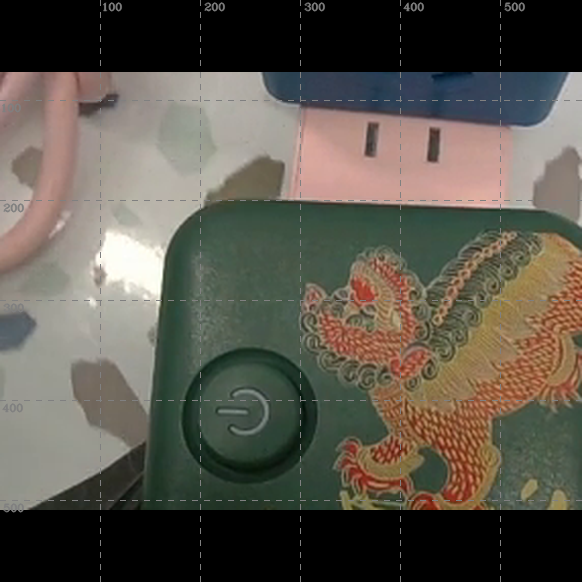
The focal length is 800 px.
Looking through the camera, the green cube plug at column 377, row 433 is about 9.2 cm away.
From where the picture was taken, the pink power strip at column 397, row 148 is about 16.5 cm away.
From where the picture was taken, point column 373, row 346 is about 9.4 cm away.
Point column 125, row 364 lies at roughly 18.6 cm from the camera.
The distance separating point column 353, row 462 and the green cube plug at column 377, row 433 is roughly 0.4 cm.
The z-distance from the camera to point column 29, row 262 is 19.4 cm.
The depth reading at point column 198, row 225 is 10.1 cm.
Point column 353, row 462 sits 9.1 cm from the camera.
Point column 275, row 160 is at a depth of 19.5 cm.
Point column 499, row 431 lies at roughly 9.1 cm from the camera.
